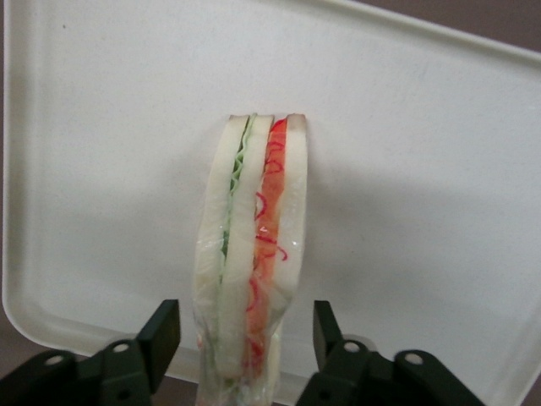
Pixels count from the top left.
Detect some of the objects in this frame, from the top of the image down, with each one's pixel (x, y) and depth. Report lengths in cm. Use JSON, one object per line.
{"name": "white plastic tray", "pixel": [423, 230], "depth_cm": 21.2}
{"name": "wrapped sandwich", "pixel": [249, 249], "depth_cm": 14.1}

